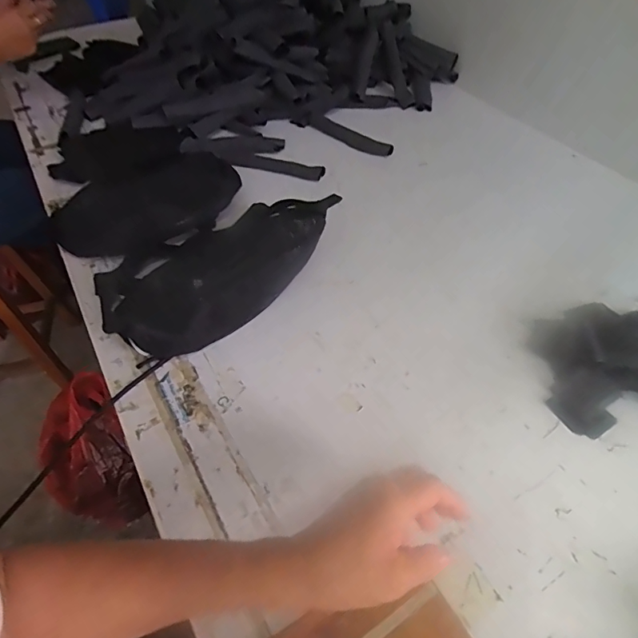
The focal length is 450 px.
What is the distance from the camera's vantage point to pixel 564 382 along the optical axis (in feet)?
1.663

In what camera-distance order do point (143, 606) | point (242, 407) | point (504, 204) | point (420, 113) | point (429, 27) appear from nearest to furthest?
point (143, 606) → point (242, 407) → point (504, 204) → point (420, 113) → point (429, 27)

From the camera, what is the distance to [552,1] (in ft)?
4.211

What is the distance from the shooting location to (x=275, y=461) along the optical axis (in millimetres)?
457

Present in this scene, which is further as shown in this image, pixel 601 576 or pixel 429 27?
pixel 429 27

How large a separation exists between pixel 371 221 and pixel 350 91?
0.402 meters

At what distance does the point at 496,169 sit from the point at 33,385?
5.060 feet

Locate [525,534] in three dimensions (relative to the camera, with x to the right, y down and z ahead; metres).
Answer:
(0.187, 0.195, 0.409)

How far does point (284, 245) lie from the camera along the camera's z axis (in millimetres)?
564

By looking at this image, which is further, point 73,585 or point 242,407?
point 242,407

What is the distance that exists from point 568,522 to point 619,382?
17.1 cm

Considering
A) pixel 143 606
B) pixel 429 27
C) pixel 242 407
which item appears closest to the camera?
pixel 143 606

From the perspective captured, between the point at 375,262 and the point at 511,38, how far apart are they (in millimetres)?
1169

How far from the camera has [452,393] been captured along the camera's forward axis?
0.508 metres

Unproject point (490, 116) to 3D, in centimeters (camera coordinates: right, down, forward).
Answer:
(35.5, -41.9, 93.4)

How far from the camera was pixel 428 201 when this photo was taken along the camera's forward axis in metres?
0.770

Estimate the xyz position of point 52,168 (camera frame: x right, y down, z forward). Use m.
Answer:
(-0.495, -0.280, 0.838)

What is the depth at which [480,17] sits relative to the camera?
4.384 feet

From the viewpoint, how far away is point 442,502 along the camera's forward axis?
29.9 cm

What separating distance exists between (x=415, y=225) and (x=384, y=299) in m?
0.189

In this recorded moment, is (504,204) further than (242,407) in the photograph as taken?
Yes

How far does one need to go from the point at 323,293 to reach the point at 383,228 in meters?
0.187

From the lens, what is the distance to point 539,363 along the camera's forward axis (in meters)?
0.530
